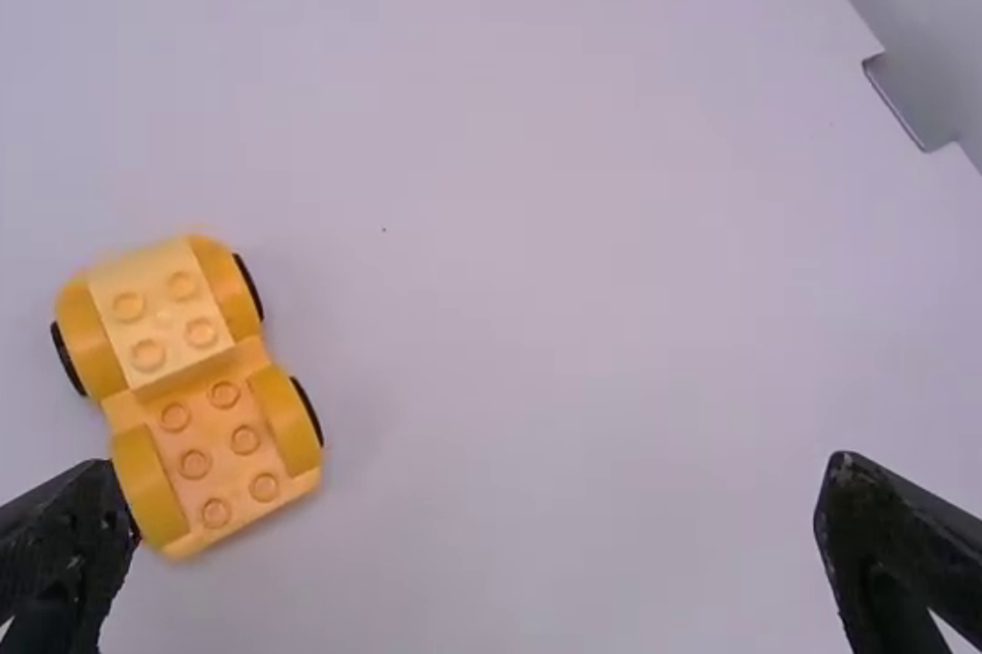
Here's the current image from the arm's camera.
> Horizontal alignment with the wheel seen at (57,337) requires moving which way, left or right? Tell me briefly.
I'd say left.
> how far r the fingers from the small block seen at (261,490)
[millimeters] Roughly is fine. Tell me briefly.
roughly 144mm
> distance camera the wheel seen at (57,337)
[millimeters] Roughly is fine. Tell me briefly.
Looks like 214mm.
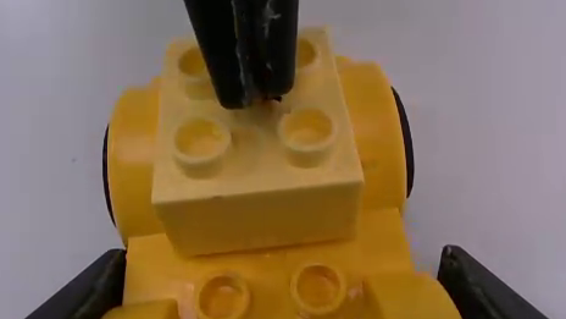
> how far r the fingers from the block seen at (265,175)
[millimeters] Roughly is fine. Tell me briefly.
roughly 30mm
